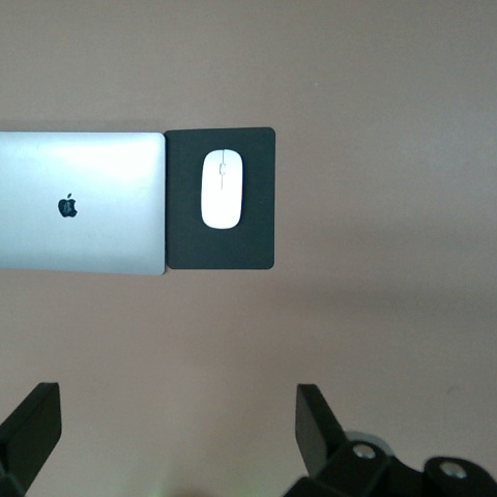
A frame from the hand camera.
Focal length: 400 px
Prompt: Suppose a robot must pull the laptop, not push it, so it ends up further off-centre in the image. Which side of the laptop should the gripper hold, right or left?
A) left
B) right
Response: A) left

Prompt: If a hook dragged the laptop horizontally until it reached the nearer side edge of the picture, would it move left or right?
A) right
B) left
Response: B) left

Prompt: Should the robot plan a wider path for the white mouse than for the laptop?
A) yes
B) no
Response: B) no

